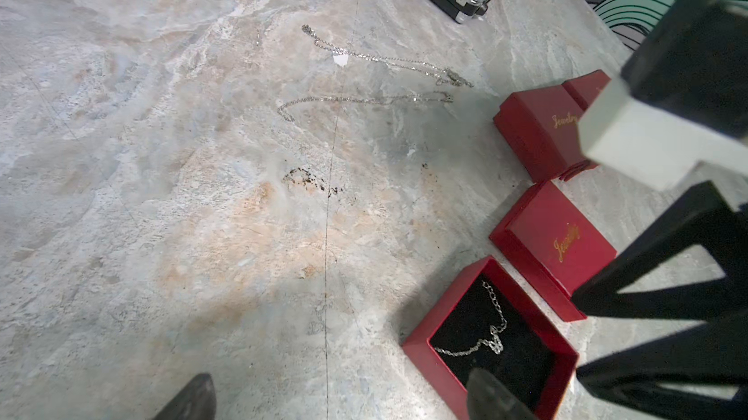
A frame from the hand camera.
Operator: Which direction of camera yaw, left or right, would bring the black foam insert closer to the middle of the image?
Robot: Right
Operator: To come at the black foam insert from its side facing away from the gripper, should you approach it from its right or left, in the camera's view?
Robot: Right
